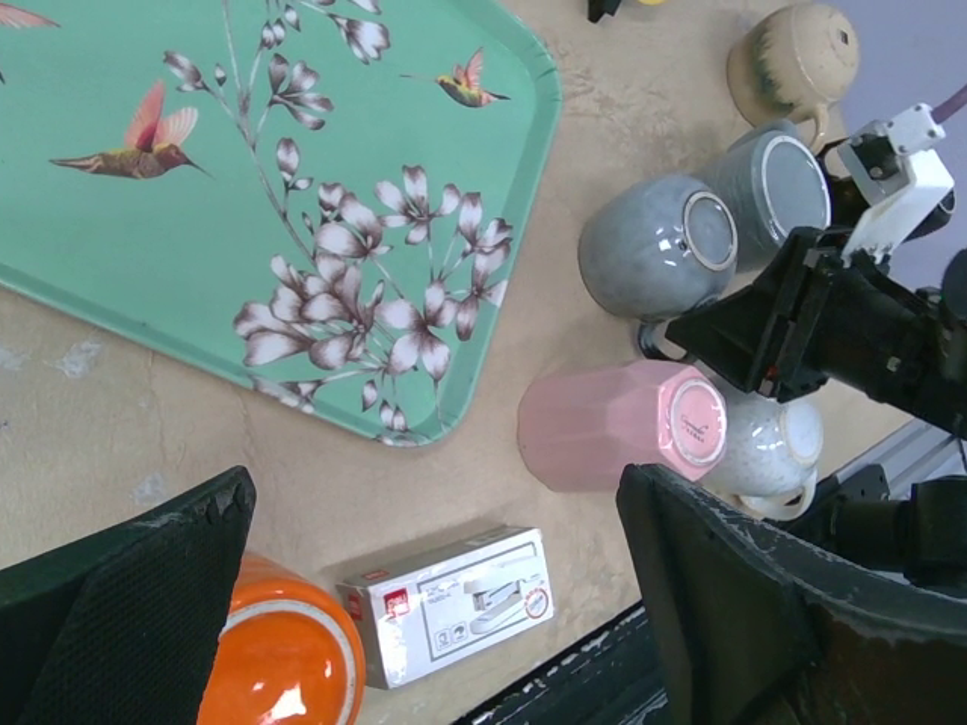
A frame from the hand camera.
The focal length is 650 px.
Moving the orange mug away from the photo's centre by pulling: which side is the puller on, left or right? left
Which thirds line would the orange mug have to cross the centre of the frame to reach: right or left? right
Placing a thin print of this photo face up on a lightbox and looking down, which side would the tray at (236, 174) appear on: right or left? left
